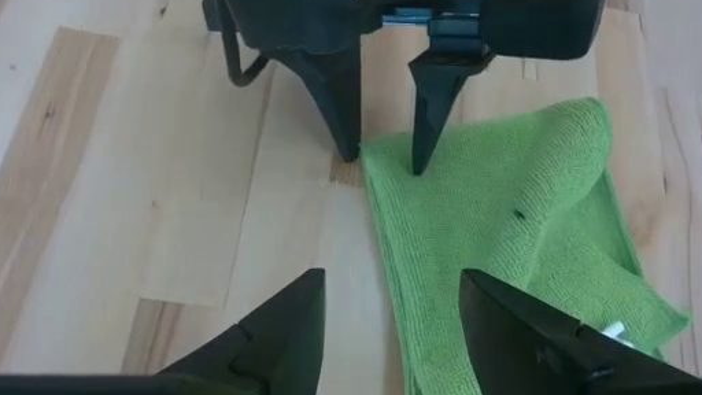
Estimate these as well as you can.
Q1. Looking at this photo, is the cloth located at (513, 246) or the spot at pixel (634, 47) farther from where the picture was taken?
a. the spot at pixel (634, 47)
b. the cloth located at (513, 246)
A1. a

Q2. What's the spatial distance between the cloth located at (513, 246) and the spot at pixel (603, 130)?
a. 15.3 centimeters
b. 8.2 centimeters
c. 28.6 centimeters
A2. b

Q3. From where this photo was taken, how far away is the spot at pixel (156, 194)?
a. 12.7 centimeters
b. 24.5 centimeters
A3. b

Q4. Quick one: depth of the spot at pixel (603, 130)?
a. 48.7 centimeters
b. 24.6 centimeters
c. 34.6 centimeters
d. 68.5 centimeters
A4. b

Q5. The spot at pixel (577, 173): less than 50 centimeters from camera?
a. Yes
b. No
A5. a

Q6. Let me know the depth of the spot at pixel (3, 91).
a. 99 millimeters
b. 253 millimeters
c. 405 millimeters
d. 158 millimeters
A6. b

